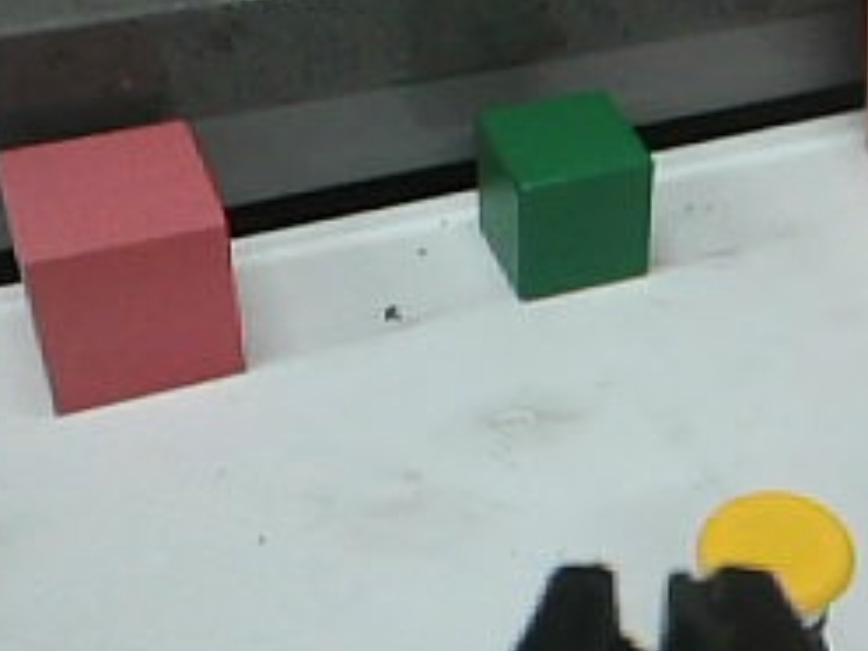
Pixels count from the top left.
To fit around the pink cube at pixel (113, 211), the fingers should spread 59 millimetres.
